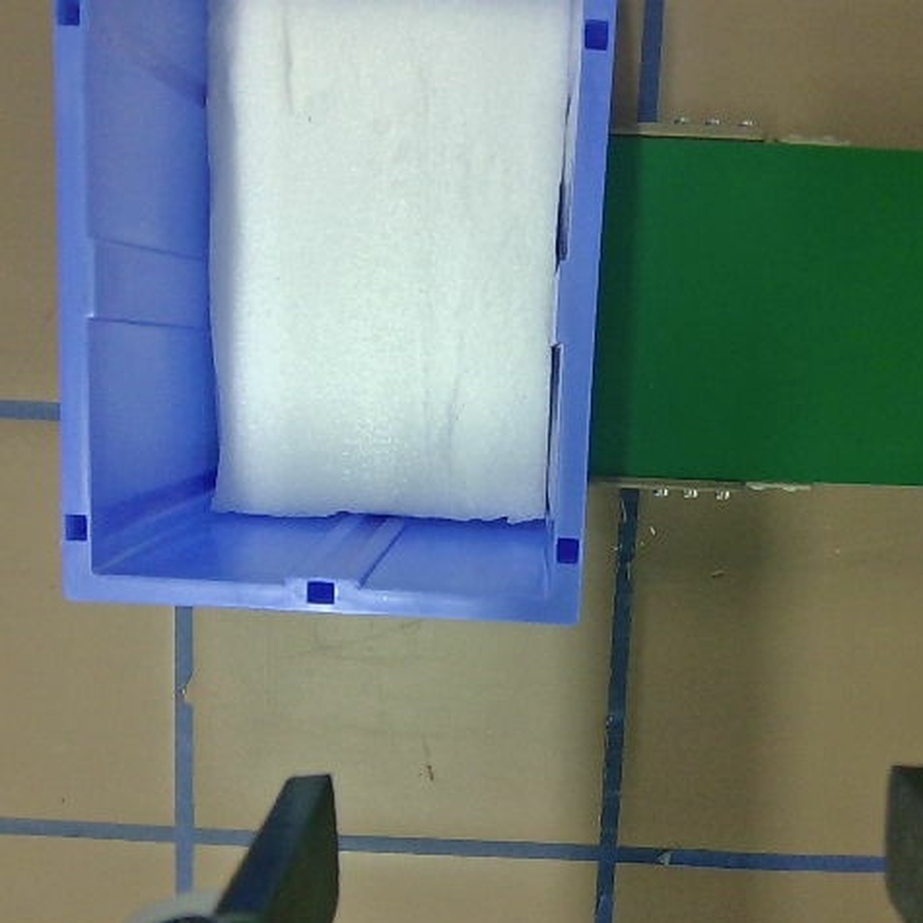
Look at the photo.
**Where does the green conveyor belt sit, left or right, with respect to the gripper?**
right

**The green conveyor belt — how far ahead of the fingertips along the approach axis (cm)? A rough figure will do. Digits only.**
26

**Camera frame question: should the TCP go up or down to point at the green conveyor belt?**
up

